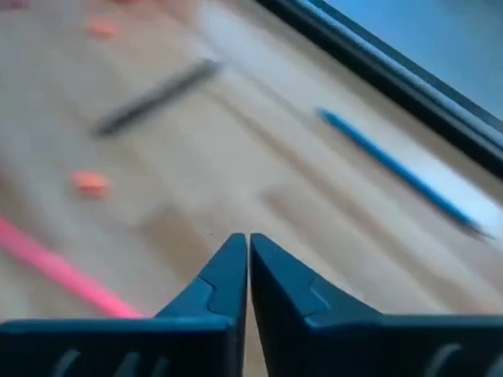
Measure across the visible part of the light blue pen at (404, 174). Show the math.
Actual size ≈ 17.4 cm
Endpoints: (320, 109), (481, 234)
Size in the image = √((481 - 320)² + (234 - 109)²) = 204 px
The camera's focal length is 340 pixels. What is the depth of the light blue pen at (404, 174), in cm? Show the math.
Depth = focal length · actual size / size in the image = 340 · 17.4 / 204 = 29.0 cm
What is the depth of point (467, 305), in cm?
25.0
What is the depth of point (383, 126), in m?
0.326
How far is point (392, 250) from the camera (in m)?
0.266
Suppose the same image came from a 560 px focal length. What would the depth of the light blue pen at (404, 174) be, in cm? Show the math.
Depth = focal length · actual size / size in the image = 560 · 17.4 / 204 = 47.8 cm
